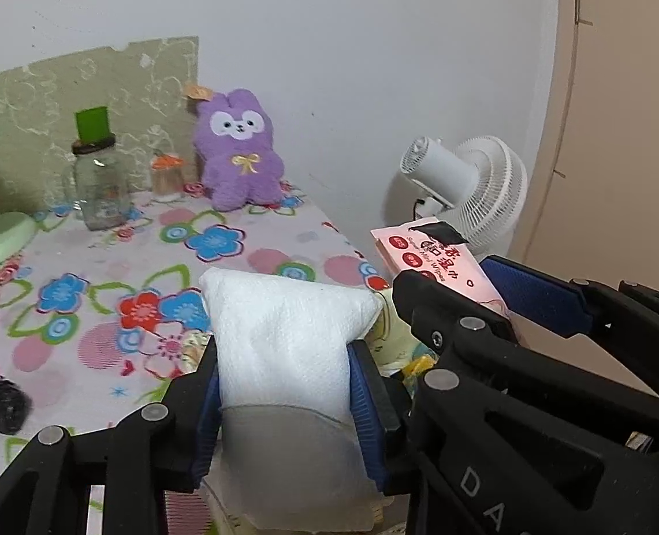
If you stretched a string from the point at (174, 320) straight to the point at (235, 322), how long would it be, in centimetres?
27.1 centimetres
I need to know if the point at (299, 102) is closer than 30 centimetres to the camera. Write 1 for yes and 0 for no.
0
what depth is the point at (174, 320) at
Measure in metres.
0.336 metres
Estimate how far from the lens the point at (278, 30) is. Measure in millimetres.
541 millimetres
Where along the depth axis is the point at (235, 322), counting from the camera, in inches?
4.0 inches
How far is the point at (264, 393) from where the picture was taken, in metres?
0.091 metres
